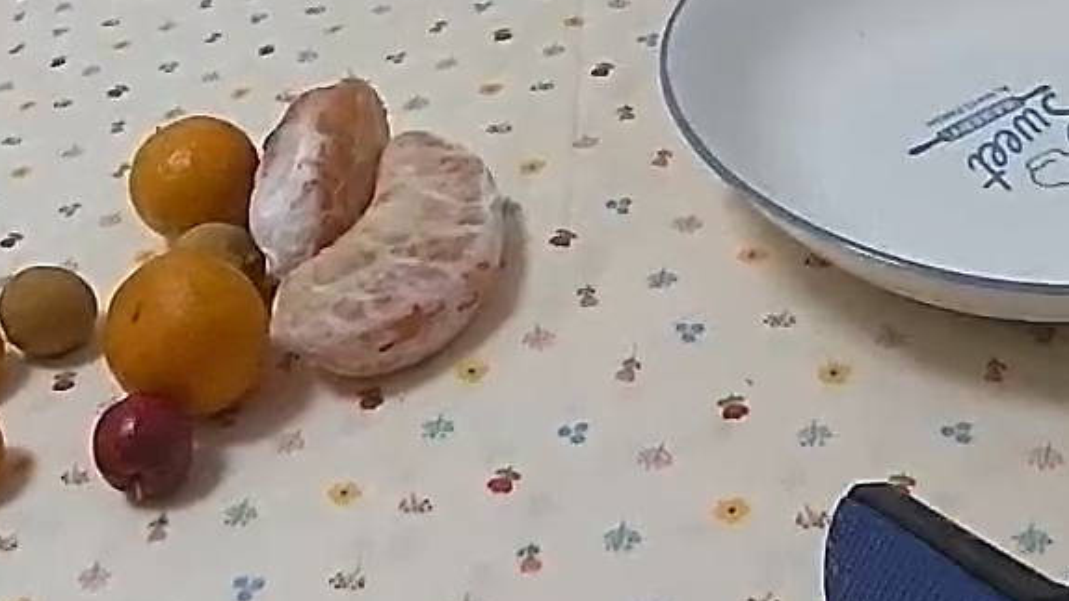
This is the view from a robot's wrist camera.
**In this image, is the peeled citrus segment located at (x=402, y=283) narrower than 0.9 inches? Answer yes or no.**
No

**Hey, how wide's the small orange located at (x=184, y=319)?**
1.6 inches

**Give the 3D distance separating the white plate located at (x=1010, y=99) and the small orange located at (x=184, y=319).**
9.8 inches

